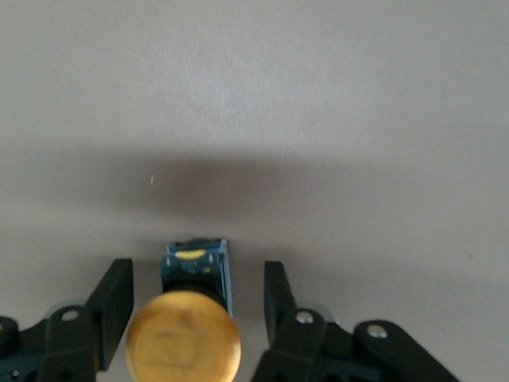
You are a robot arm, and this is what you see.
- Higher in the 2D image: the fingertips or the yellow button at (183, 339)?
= the fingertips
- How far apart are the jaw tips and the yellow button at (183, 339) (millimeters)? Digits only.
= 39
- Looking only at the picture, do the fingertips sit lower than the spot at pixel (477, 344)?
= no
